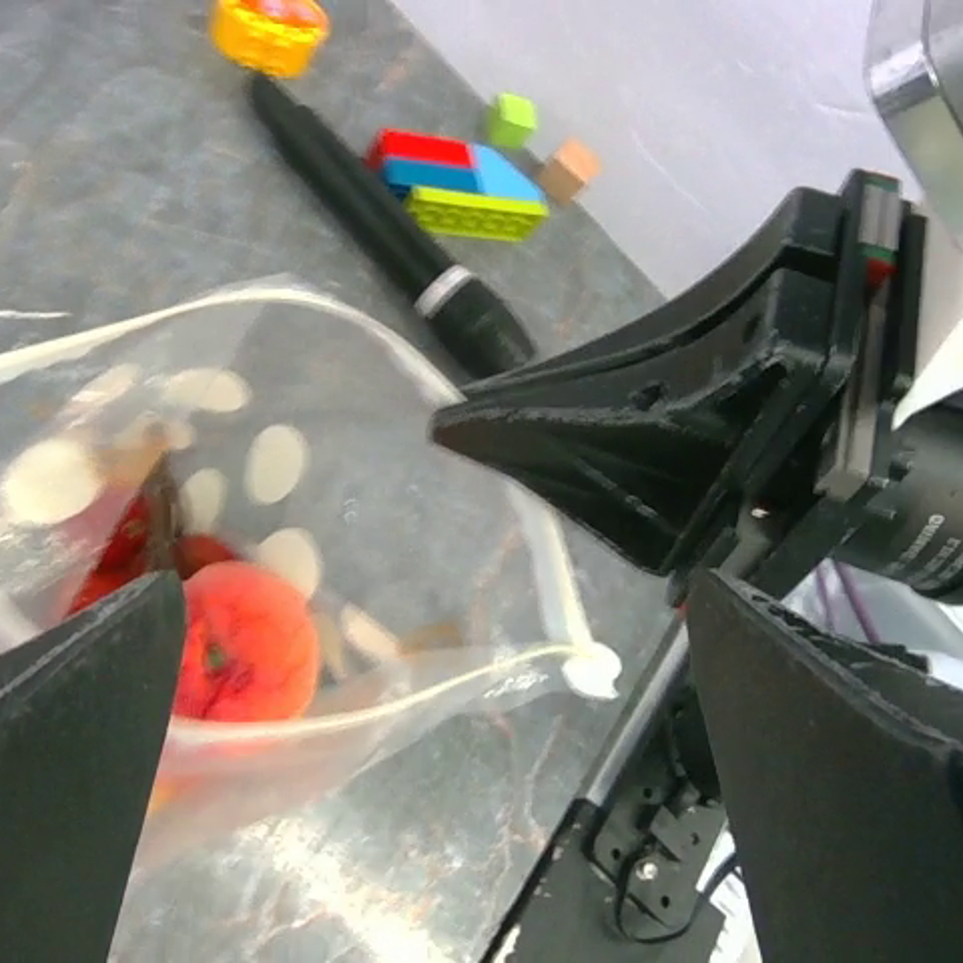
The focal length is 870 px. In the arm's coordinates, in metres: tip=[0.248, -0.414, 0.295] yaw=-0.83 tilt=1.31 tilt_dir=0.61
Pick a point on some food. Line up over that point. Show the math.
Food: at (253, 651)
Where the gripper would land: (236, 706)
Error right in the image: about 0.003 m
Error up in the image: about 0.016 m
Image right, in the arm's axes = (cos(yaw), sin(yaw)) = (cos(-0.83), sin(-0.83)) = (0.675, -0.738)
Image up, in the arm's axes = (-sin(yaw), cos(yaw)) = (0.738, 0.675)
Move = error right * image right + error up * image up = 0.003 * (0.675, -0.738) + 0.016 * (0.738, 0.675) = (0.014, 0.009) m
New position = tip + move = (0.248, -0.414) + (0.014, 0.009) = (0.262, -0.405) m
Length of the move = sqrt(0.014^2 + 0.009^2) = 0.017 m
Already lined up (within 0.02 m)? 0.017 < 0.02, so yes
